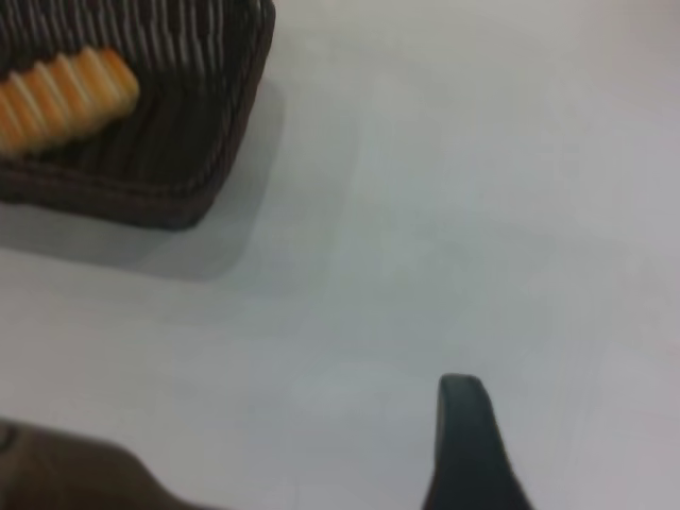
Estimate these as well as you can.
### From where this photo was taken, how far away is the basket at (x=159, y=159)? Roughly is fine.
50 cm.

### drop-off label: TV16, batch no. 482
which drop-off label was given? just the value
TV16

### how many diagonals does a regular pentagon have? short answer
Five

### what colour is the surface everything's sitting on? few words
White to pale grey

### please estimate depth for the bread at (x=64, y=96)
Roughly is fine.
47 cm.

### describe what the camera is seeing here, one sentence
A blurry view of a pale, mostly empty surface with part of a dark basket holding a ridged golden-orange item at the upper left, and dark gripper-like parts along the bottom edge.

### Which one is less deep in the scene, the spot at (x=438, y=181) or the spot at (x=639, y=400)?
The spot at (x=639, y=400).

